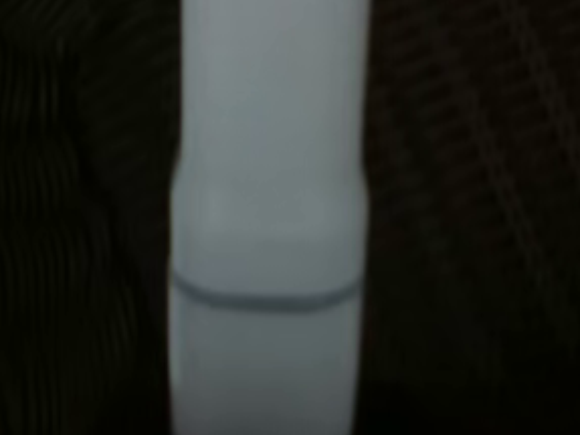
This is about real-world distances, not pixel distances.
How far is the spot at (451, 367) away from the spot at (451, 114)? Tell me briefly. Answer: ~63 mm
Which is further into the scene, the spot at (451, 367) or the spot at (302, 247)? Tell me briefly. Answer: The spot at (451, 367) is farther.
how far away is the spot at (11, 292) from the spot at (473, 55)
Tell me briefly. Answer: Straight line: 133 mm.
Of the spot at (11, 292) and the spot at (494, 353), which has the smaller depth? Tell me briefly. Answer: The spot at (11, 292) is nearer the lens.
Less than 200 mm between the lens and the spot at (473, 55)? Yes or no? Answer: No.
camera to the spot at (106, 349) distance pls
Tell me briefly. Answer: It's 290 mm away.
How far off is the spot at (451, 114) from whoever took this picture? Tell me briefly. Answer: Roughly 316 mm from the viewpoint.
